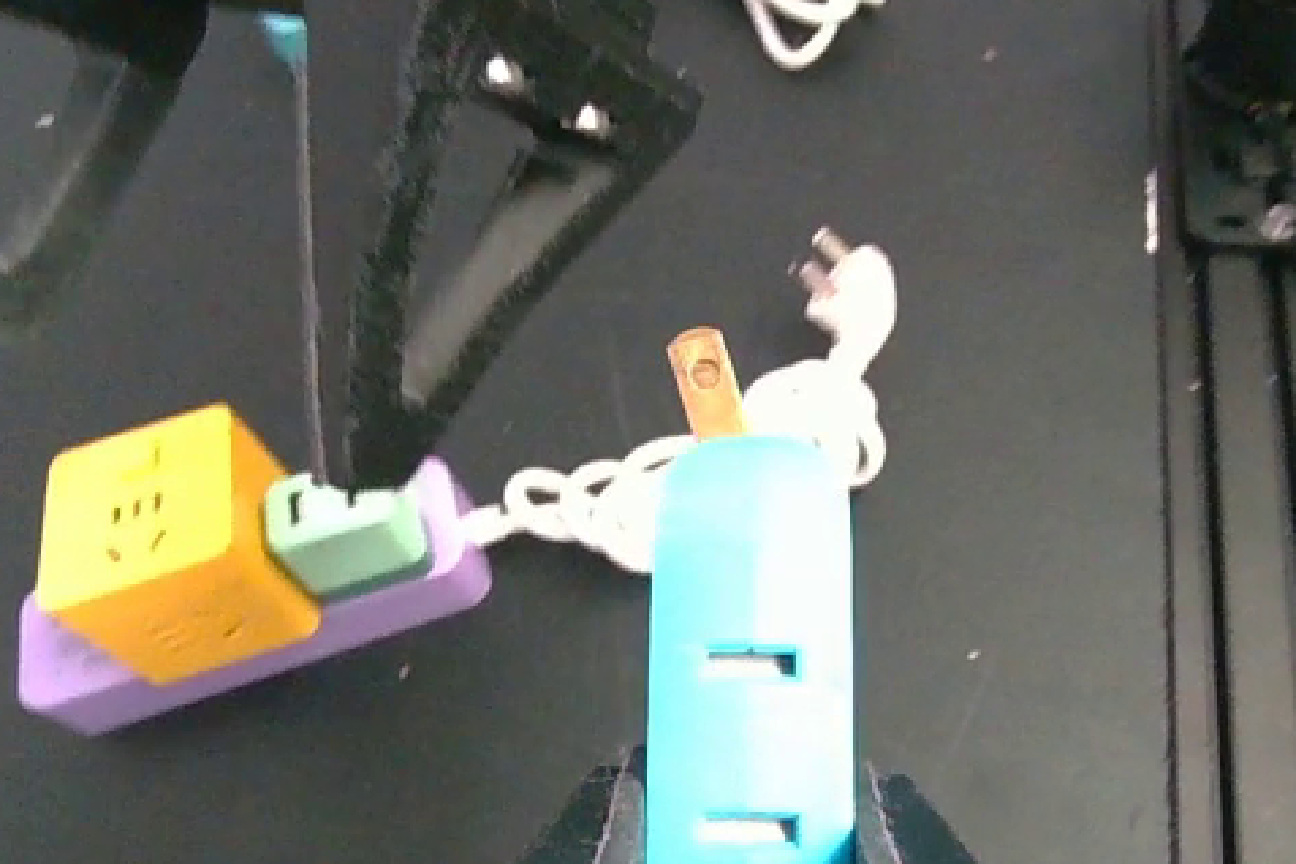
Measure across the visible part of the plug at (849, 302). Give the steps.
Physical size ≈ 4.3 cm
Edge pixels: (797, 267), (892, 330)
Size in the image = sqrt((892 - 797)^2 + (330 - 267)^2) = 114 px
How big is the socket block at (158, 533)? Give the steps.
Physical size ≈ 8.1 cm
Edge pixels: (127, 433), (202, 672)
Size in the image = sqrt((202 - 127)^2 + (672 - 433)^2) = 250 px
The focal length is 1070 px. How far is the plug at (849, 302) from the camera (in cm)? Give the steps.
Depth = focal length * physical size / size in the image = 1070 * 4.3 / 114 = 40.4 cm
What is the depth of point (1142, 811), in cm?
33.9
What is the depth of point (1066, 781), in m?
0.35
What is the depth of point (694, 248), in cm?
47.0
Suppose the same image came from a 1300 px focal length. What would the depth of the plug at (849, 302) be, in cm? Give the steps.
Depth = focal length * physical size / size in the image = 1300 * 4.3 / 114 = 49.0 cm
